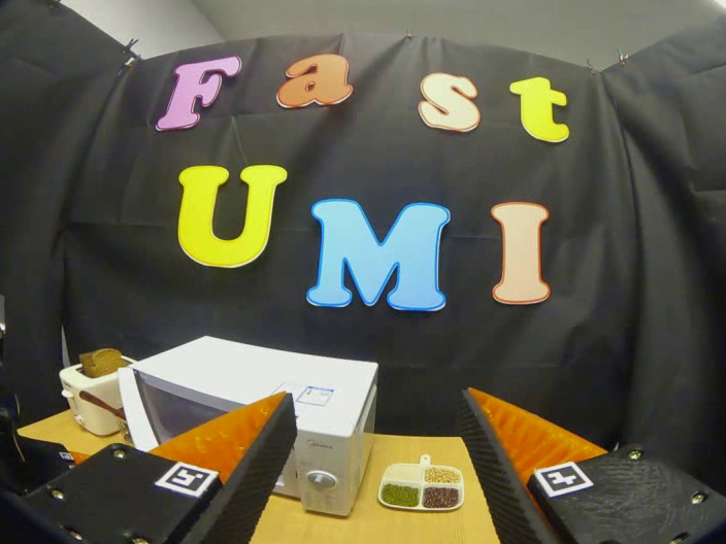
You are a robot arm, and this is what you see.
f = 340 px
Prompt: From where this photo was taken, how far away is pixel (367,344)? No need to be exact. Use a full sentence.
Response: From the viewpoint of this photo, pixel (367,344) is 79 cm away.

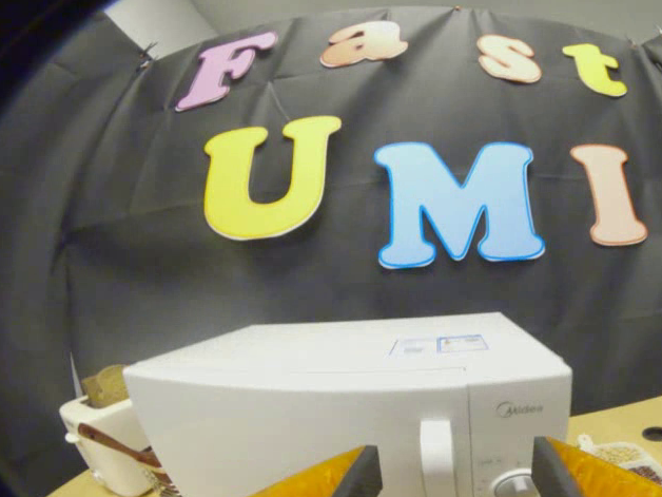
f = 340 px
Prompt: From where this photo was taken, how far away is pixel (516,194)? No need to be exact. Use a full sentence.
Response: From the viewpoint of this photo, pixel (516,194) is 67 cm away.

